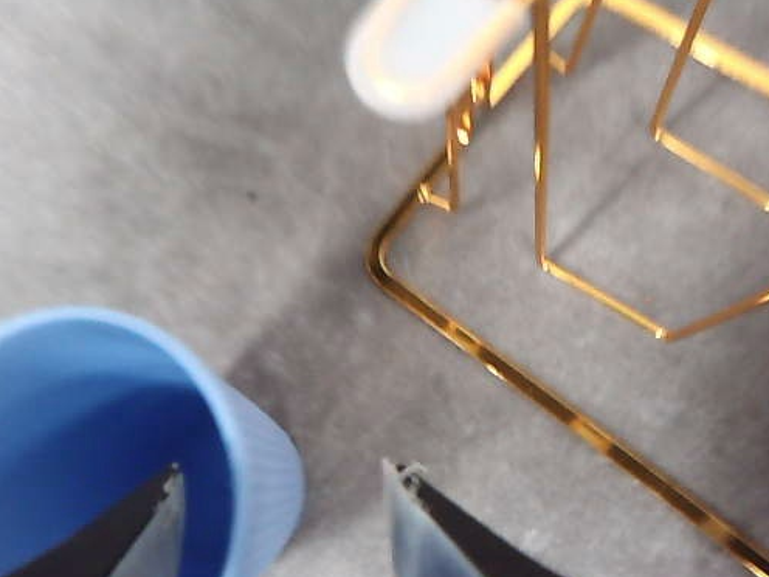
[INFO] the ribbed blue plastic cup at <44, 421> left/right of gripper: Left
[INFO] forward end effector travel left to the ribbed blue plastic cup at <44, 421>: 5 cm
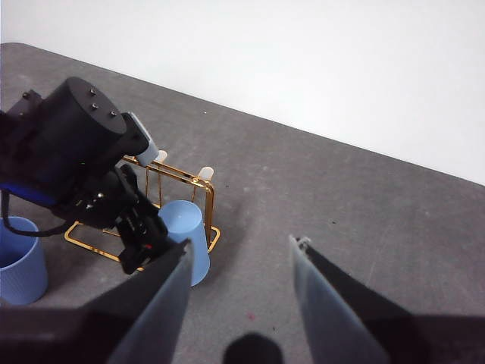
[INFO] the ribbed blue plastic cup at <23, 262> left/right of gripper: Left
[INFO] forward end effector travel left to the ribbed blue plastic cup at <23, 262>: 23 cm
